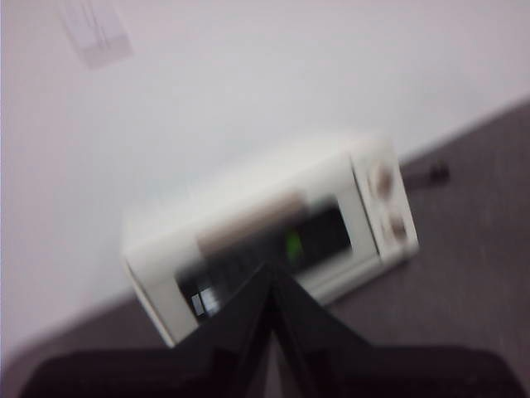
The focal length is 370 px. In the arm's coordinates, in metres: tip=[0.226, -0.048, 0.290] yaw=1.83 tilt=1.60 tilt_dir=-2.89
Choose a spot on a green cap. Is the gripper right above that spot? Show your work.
Green cap: at (291, 244)
Where the gripper would land: below the picture
Gap right in the picture ~ -0.026 m
Gap up in the picture ~ 0.329 m
Picture right, in the arm's axes = (cos(yaw), sin(yaw)) = (cos(1.83), sin(1.83)) = (-0.256, 0.967)
Picture up, in the arm's axes = (-sin(yaw), cos(yaw)) = (-0.967, -0.256)
Move = gap right * picture right + gap up * picture up = -0.026 * (-0.256, 0.967) + 0.329 * (-0.967, -0.256) = (-0.311, -0.109) m
Goal = tip + move = (0.226, -0.048) + (-0.311, -0.109) = (-0.085, -0.157) m
Length of the move = sqrt((-0.311)**2 + (-0.109)**2) = 0.330 m
Lined up (within 0.02 m)? 0.330 >= 0.02, so no
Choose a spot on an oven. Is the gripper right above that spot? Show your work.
Oven: at (249, 186)
Where the gripper would land: below the picture
Gap right in the picture ~ -0.051 m
Gap up in the picture ~ 0.350 m
Picture right, in the arm's axes = (cos(yaw), sin(yaw)) = (cos(1.83), sin(1.83)) = (-0.256, 0.967)
Picture up, in the arm's axes = (-sin(yaw), cos(yaw)) = (-0.967, -0.256)
Move = gap right * picture right + gap up * picture up = -0.051 * (-0.256, 0.967) + 0.350 * (-0.967, -0.256) = (-0.325, -0.139) m
Goal = tip + move = (0.226, -0.048) + (-0.325, -0.139) = (-0.099, -0.187) m
Length of the move = sqrt((-0.325)**2 + (-0.139)**2) = 0.353 m
Lined up (within 0.02 m)? 0.353 >= 0.02, so no
